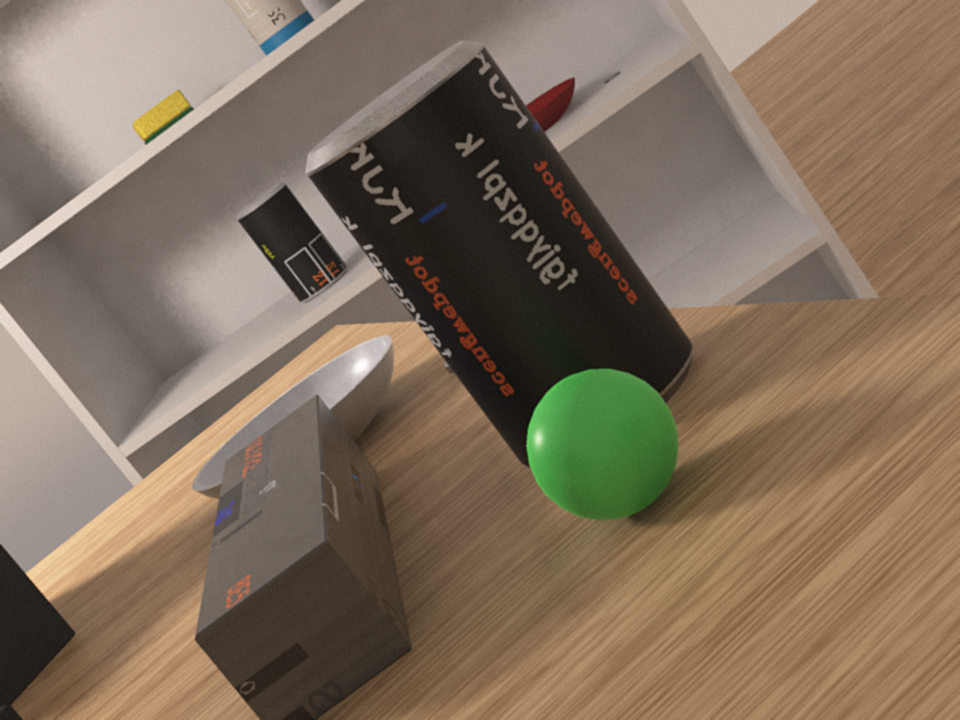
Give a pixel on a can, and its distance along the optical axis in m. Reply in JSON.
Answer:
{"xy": [493, 241], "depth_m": 0.467}

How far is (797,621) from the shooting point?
0.324m

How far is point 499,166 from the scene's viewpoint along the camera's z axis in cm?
46.7

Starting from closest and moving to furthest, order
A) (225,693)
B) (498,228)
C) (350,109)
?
(498,228)
(225,693)
(350,109)

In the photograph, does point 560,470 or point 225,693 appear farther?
point 225,693

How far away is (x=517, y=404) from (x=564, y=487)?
0.075 meters

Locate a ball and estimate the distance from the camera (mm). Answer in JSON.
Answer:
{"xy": [602, 444], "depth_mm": 407}

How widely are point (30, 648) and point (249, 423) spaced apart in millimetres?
143

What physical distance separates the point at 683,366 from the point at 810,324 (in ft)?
0.140

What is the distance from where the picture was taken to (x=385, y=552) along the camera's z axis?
51.7cm

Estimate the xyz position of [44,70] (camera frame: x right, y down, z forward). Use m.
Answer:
(-0.510, -0.339, 1.897)

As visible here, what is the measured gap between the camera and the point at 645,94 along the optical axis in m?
1.901

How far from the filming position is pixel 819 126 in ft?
14.103

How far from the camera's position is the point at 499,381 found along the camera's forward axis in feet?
1.590

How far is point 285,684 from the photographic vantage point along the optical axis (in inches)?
17.47

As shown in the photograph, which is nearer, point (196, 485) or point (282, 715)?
point (282, 715)

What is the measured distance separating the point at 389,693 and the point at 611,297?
134 millimetres

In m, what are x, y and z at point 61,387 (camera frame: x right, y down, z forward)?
(-0.446, 0.029, 1.729)

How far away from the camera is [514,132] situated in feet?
1.550
